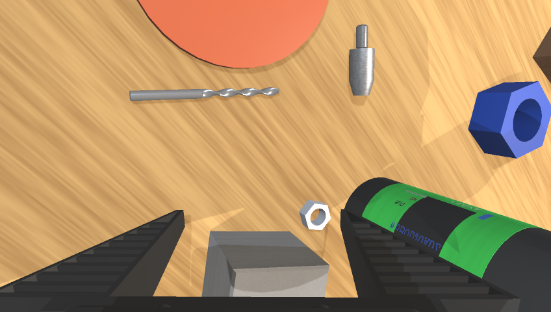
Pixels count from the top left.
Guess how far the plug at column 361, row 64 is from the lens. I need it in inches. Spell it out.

six inches

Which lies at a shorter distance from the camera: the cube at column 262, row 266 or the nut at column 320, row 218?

the cube

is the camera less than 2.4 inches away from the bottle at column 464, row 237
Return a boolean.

false

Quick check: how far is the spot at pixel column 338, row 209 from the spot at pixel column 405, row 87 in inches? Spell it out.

three inches

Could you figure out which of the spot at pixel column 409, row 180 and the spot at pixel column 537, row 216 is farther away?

the spot at pixel column 537, row 216

